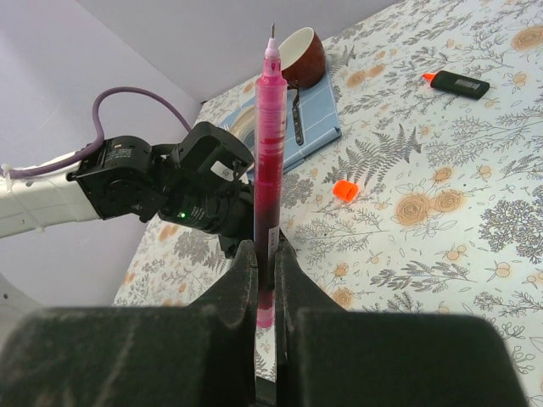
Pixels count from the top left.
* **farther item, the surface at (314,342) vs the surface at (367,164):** The surface at (367,164).
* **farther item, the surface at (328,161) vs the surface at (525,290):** The surface at (328,161).
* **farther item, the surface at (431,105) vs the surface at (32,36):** The surface at (32,36).
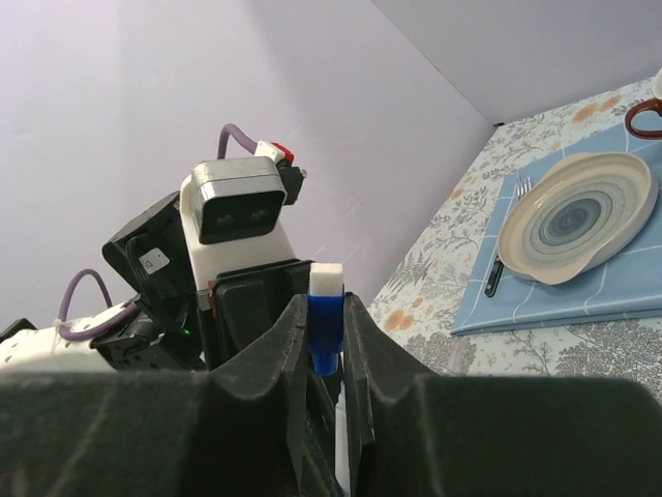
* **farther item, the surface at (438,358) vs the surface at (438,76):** The surface at (438,76).
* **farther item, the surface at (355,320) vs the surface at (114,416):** The surface at (355,320).
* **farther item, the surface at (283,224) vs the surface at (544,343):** The surface at (283,224).
